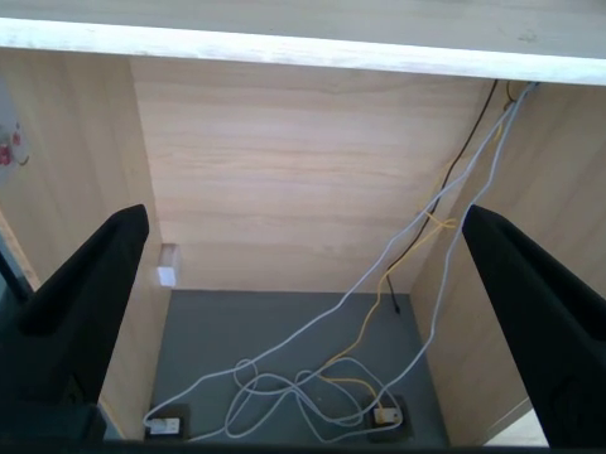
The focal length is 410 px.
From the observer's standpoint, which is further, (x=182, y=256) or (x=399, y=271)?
(x=399, y=271)

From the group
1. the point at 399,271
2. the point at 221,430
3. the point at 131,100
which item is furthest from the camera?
the point at 399,271

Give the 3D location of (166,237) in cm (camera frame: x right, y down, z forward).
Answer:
(-36.2, 3.0, 109.5)

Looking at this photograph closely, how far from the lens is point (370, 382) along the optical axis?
45.45 inches

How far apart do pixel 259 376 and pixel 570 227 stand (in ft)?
2.616

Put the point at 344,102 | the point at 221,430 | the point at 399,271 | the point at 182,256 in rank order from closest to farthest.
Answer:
the point at 344,102
the point at 221,430
the point at 182,256
the point at 399,271

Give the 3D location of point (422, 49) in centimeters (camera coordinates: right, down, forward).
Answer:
(7.6, -11.2, 27.4)

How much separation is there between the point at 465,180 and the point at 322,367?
0.614 metres

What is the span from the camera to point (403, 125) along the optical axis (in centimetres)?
92.5

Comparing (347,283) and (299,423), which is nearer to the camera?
(299,423)

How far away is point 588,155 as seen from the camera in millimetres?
704

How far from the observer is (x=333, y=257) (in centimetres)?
121.2

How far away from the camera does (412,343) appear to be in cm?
124.5

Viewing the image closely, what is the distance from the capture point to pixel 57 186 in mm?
476

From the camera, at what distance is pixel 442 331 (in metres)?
1.135

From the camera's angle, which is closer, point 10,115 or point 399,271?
point 10,115

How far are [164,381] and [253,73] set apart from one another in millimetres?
805

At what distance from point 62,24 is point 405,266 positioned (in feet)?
3.681

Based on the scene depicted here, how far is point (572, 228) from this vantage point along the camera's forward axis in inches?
28.57

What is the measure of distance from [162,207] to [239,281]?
1.152 ft

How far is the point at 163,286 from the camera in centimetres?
112.7

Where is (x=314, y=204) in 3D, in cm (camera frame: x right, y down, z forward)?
(3.0, -5.3, 106.4)

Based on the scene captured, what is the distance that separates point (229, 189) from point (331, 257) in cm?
37.6
